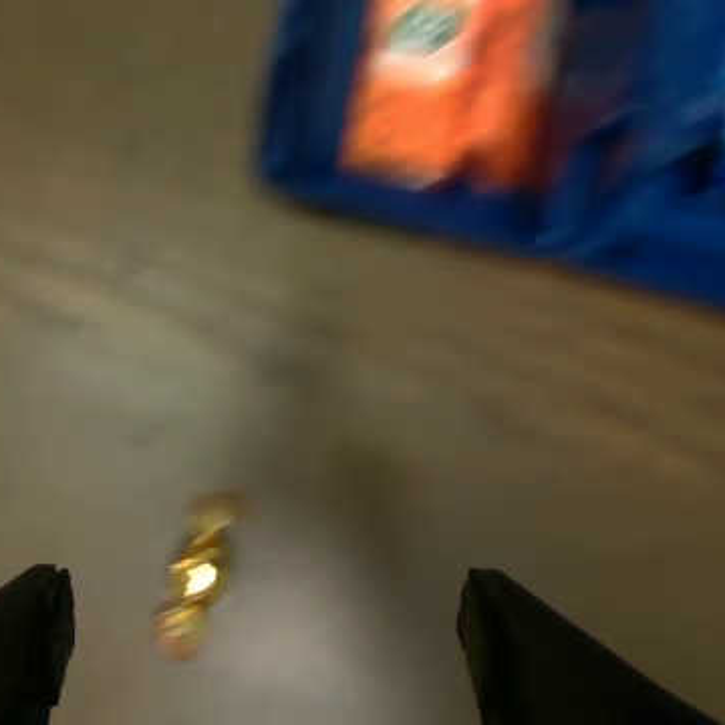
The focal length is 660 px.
the tray seen at (601, 222) left or right of hand: Right
gripper advance to level with the tray seen at (601, 222): 0.129 meters
Hand cam up/down from the gripper's centerline for the tray seen at (601, 222): Up
